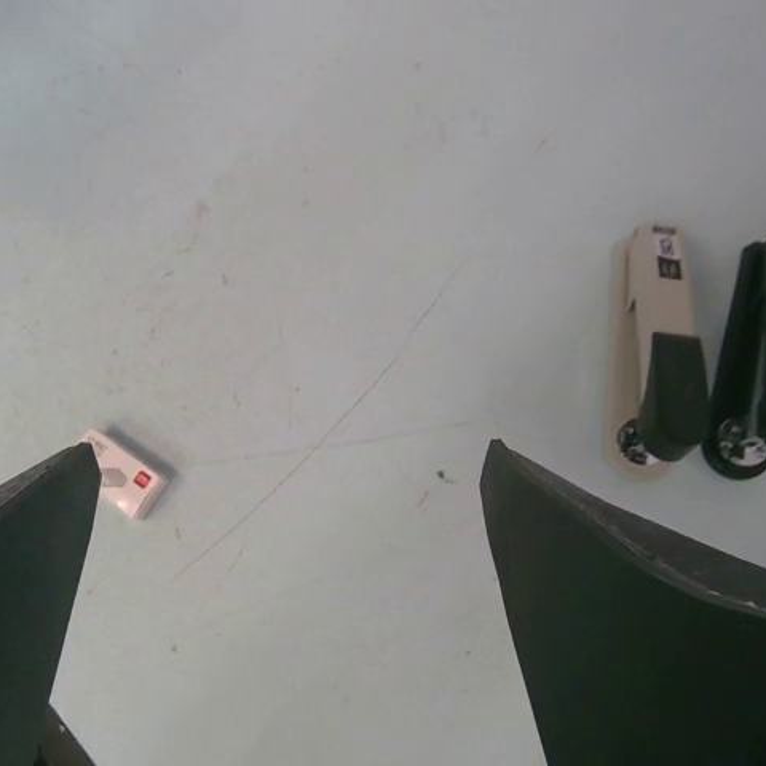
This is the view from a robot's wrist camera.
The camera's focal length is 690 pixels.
Relative to my fingers, the small white box located at (131, 479) is on my left.
The forward offset of the small white box located at (131, 479) from the gripper's fingertips along the approach axis is 12.6 cm.
